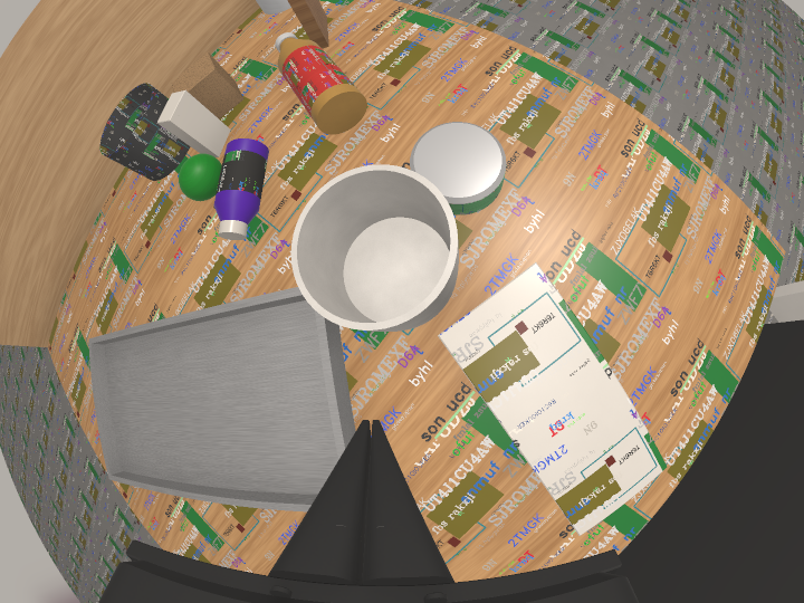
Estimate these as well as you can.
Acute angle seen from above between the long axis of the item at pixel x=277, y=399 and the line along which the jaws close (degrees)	8 deg
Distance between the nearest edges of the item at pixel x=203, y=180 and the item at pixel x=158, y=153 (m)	0.07 m
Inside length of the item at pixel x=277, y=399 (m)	0.37 m
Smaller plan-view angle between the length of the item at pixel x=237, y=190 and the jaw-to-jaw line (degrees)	87 deg
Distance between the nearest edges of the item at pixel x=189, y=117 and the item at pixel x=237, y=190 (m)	0.04 m
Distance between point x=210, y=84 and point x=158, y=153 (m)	0.11 m
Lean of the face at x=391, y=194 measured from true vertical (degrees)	1 deg
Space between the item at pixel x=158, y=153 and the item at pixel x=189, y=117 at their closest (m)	0.04 m
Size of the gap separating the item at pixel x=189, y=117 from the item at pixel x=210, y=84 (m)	0.02 m
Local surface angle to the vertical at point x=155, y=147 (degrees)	0 deg
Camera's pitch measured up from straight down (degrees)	12 deg
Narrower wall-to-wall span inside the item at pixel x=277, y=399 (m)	0.19 m
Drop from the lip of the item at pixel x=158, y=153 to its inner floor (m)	0.09 m
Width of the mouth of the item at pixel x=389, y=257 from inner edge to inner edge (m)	0.11 m
